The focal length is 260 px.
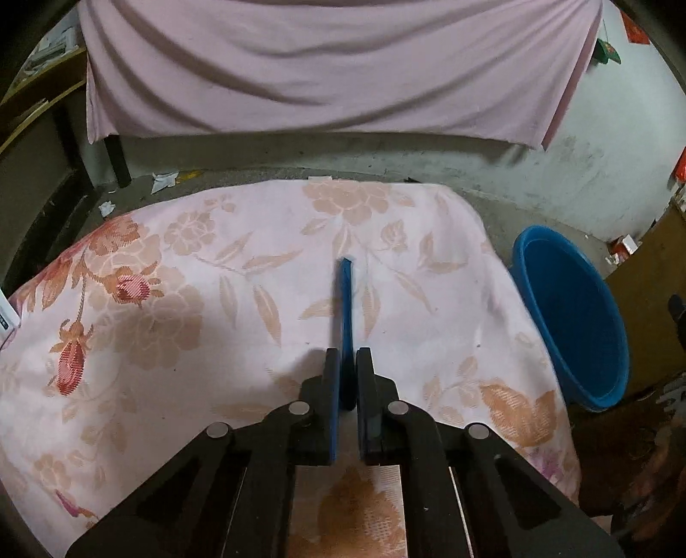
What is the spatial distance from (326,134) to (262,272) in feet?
3.034

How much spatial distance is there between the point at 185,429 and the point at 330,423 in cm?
6.5

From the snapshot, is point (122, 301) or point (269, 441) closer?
point (269, 441)

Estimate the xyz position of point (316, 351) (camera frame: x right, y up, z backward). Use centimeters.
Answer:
(-1.2, -2.8, -11.6)

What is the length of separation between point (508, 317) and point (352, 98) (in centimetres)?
81.6

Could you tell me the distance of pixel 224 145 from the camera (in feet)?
2.741

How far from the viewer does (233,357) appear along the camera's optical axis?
108mm

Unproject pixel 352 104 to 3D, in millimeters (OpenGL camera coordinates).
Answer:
(26, 581, -683)

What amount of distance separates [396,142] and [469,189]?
454 mm

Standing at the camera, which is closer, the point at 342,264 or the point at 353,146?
the point at 342,264

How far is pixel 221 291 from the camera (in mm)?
125

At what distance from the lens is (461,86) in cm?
61.8

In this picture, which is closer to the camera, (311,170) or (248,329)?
(248,329)

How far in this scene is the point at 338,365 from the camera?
10.0cm

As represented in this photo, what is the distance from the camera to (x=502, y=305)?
13.6cm

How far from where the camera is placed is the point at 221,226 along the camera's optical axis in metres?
0.143

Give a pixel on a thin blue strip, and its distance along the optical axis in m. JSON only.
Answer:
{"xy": [345, 301], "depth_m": 0.128}

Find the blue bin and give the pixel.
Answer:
(570, 318)

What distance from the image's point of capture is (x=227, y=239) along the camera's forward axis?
0.459ft

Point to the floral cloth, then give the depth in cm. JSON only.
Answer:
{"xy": [180, 309], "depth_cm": 11.5}
